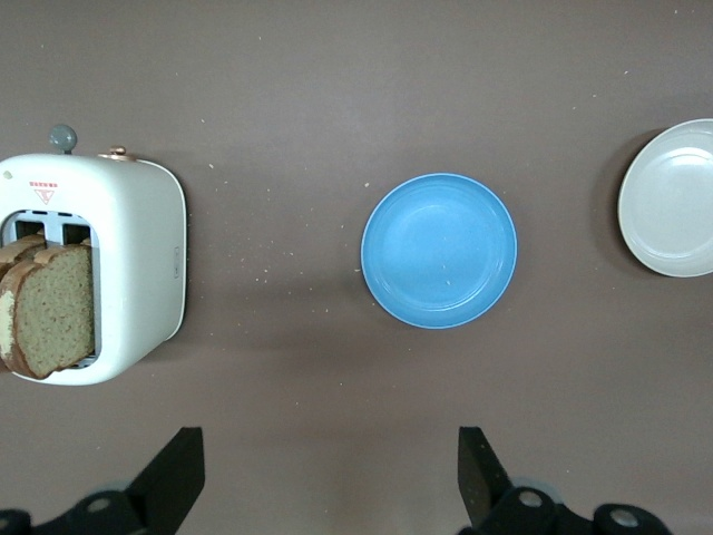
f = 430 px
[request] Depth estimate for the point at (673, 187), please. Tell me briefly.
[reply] Roughly 552 mm from the viewpoint.
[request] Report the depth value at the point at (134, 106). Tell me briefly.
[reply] Its depth is about 524 mm.
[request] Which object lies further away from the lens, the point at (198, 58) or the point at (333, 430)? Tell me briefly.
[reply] Looks like the point at (333, 430).
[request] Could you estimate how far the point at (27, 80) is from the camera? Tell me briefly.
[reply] Close to 514 mm.
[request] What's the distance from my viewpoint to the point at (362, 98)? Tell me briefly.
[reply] The point at (362, 98) sits about 531 mm away.
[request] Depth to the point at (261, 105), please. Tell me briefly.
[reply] 528 mm, roughly.
